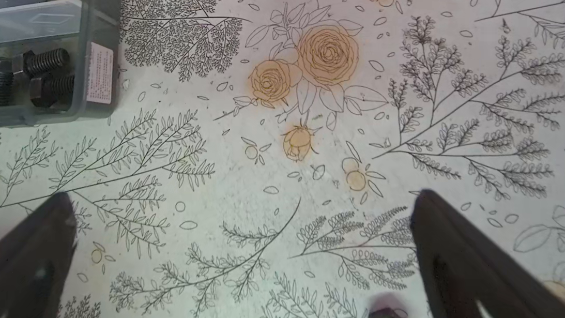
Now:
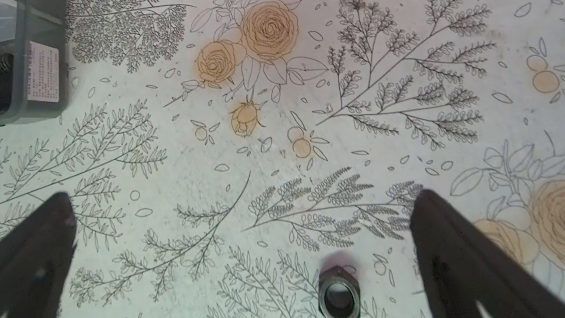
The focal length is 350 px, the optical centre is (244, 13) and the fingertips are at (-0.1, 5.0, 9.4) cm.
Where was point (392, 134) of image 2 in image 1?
[454, 178]
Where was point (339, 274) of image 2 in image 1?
out of view
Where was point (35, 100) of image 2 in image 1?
[92, 101]
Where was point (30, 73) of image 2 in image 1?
[89, 74]
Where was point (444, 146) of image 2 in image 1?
[509, 197]
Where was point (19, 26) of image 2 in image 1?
[83, 27]
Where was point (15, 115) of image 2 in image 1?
[74, 115]
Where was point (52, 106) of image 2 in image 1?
[104, 107]
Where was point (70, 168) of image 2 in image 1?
[116, 170]
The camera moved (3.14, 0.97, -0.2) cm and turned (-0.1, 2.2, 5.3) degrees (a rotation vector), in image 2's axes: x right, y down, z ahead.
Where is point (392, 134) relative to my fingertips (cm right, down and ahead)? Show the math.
Same point in image 1: (454, 178)
Lens distortion: small
Without the rotation = (454, 178) rotated by (0.1, -2.2, -5.3) degrees = (450, 155)
Disparity in x = 450 - 392 = 58 px
Pixels from centre = 450 - 244 = 206 px
Depth = (focal length * move right - pixels from centre * move ahead) / disparity = (350 * 3.14 - 206 * (-0.2)) / 58 = (1099 - (-41.2)) / 58 = 1140.2 / 58 = 19.7 cm
Right of the camera ~ 8.4 cm
Down from the camera ~ 6.4 cm
Offset = (right, down, depth) - fingertips = (8.4, 6.4, 19.7) - (-0.1, 5.0, 9.4) = (8.5, 1.4, 10.3) cm
Between the fingers? no
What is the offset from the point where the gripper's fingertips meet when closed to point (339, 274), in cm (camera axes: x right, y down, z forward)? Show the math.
Same point in image 1: out of view, so can't triangulate
Depth ~ 17.8 cm
Right of the camera ~ 4.9 cm
Down from the camera ~ 12.5 cm
Offset = (right, down, depth) - fingertips = (4.9, 12.5, 17.8) - (-0.1, 5.0, 9.4) = (5.0, 7.5, 8.4) cm
Between the fingers? no
